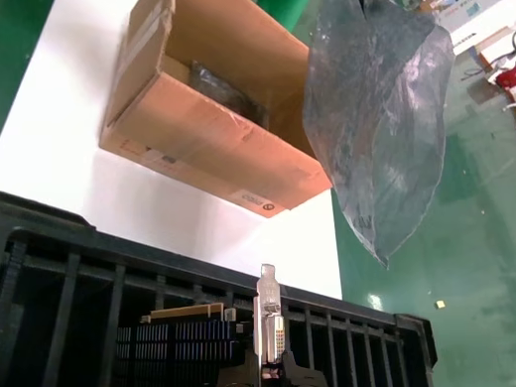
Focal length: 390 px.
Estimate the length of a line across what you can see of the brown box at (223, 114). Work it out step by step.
True size ≈ 28.9 cm
Endpoints: (194, 185), (265, 14)
Size in pixels = √((265 - 194)² + (185 - 14)²) = 185 px
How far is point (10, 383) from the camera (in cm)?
33.0
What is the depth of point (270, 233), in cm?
67.3
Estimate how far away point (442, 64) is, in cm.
19.4
